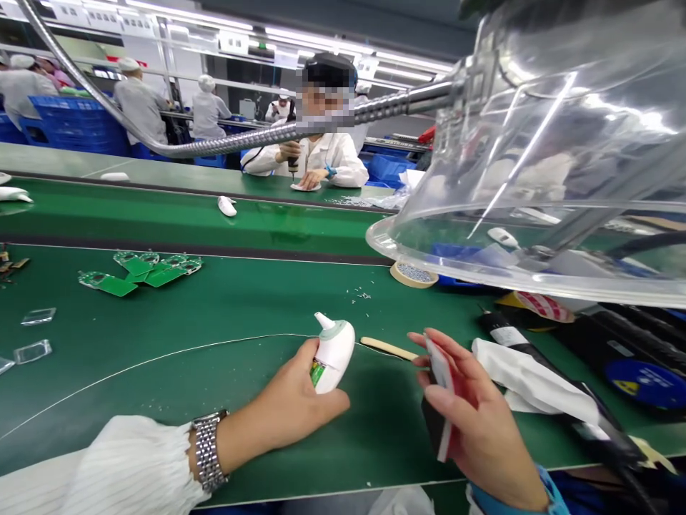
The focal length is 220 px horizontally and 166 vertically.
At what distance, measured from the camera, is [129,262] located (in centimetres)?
29.2

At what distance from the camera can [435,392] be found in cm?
17.5

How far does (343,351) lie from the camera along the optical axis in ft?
0.734

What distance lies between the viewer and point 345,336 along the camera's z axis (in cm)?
23.2

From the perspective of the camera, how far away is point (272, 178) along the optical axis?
0.931 meters

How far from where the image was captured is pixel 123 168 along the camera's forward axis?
2.148 feet

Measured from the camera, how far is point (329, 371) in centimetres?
21.2

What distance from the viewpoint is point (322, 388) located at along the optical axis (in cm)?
20.3
